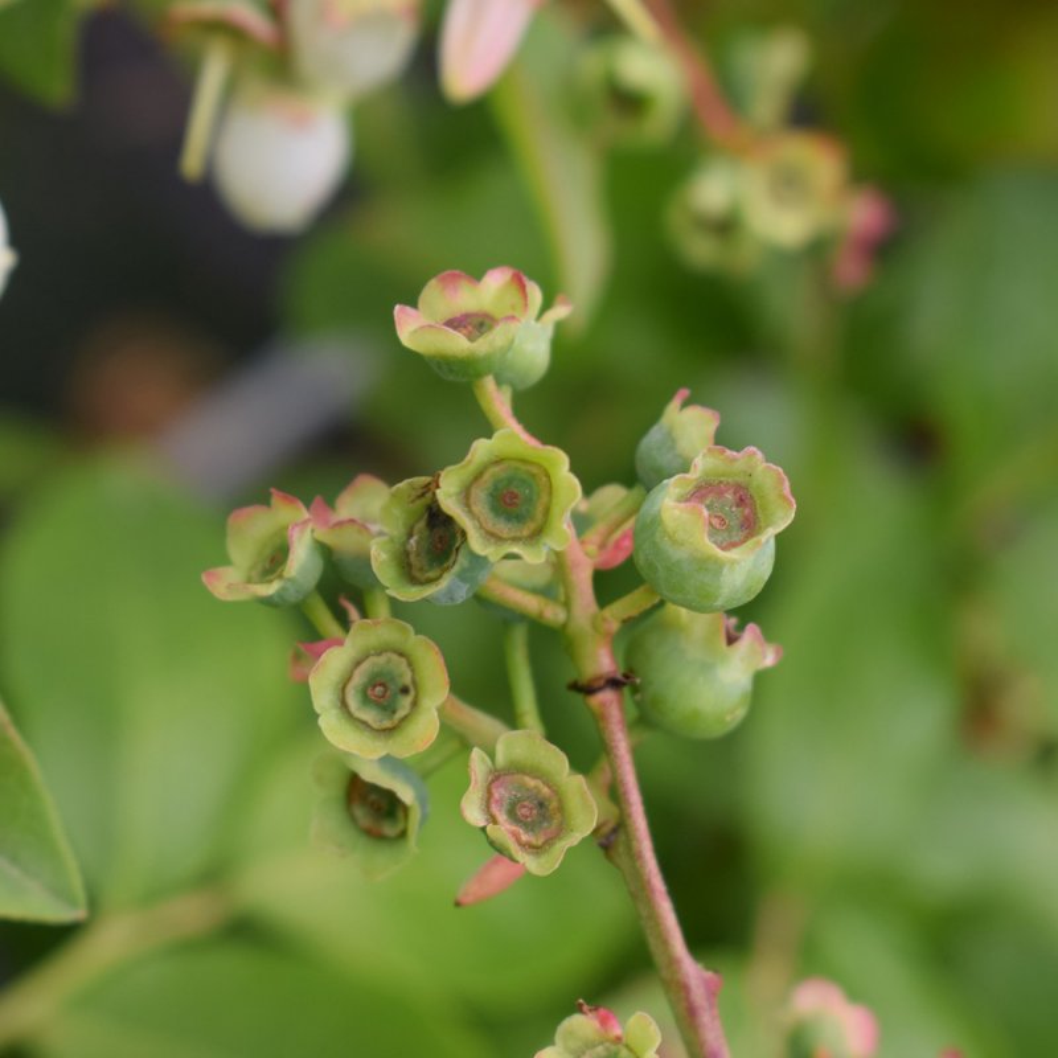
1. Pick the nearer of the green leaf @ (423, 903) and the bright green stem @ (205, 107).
The bright green stem.
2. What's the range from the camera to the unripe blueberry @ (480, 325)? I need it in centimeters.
10.9 cm.
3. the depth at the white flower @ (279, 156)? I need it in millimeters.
147 mm.
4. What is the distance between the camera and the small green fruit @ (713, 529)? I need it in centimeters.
10.5 cm.
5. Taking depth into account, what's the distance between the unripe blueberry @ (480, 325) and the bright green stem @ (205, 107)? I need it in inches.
1.7 in.
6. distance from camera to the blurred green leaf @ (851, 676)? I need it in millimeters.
189 mm.
